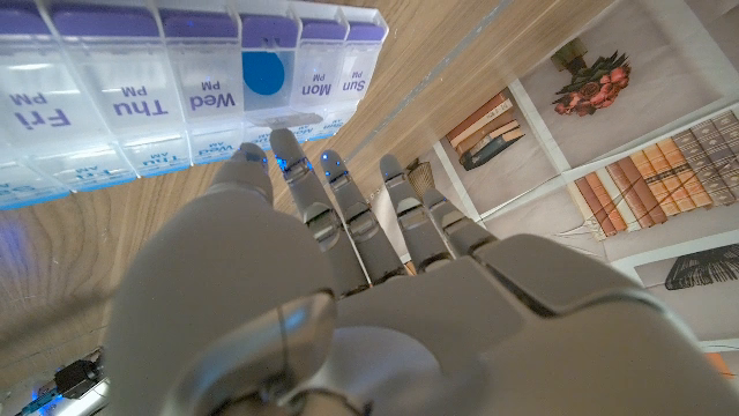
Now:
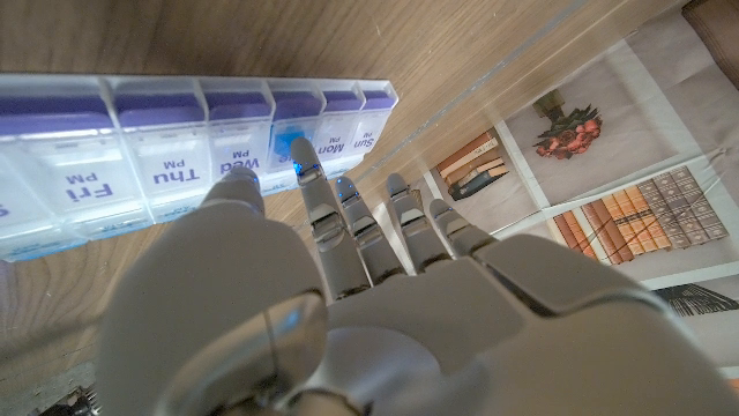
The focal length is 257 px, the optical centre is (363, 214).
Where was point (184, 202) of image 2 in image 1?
[159, 147]
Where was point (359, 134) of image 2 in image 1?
[347, 73]
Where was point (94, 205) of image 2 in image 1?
[53, 137]
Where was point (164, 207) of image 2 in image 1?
[139, 152]
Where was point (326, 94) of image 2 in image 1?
[303, 19]
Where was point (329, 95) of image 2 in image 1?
[307, 20]
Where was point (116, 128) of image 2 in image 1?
[54, 36]
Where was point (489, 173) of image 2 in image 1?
[503, 138]
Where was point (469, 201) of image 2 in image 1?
[482, 170]
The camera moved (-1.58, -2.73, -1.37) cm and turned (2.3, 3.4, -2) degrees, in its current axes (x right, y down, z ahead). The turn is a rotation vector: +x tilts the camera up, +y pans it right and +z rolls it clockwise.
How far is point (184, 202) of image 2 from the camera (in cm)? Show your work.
In image 1: (159, 147)
Lens distortion: small
Without the rotation = (159, 147) rotated by (-2.3, -3.4, 2) degrees = (138, 147)
Shift in y = 147 - 202 = -55 px
Pixels from centre = 147 - 214 = -67 px
Depth = (focal length · move down - pixels from centre · move ahead) / shift = (257 · (-2.73) - (-67) · (-1.37)) / (-55) = (-701.61 - 91.79) / (-55) = -793.4 / (-55) = 14.4 cm
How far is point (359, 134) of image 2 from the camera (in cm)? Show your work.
In image 1: (347, 73)
Lens distortion: small, but non-square pixels can throw off triangulation
Depth by eye ≈ 19.3 cm
